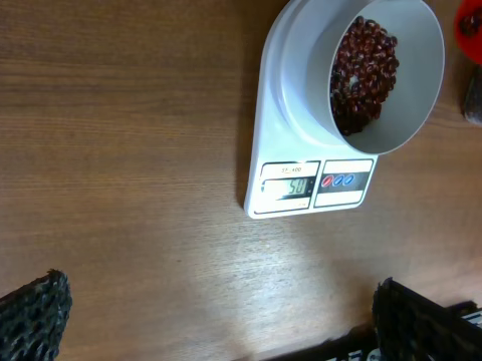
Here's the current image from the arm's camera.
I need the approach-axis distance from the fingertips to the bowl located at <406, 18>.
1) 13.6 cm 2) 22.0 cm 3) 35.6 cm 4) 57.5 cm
2

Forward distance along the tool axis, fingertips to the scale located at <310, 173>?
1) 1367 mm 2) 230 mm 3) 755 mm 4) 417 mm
2

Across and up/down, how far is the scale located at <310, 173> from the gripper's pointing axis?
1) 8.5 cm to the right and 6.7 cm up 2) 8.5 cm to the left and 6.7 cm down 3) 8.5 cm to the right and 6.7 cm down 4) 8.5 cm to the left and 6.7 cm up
3

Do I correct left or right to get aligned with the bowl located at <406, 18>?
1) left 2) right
2

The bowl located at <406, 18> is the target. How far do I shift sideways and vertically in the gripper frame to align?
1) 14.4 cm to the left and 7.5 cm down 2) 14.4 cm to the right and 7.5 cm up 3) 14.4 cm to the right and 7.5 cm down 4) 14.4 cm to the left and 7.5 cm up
2

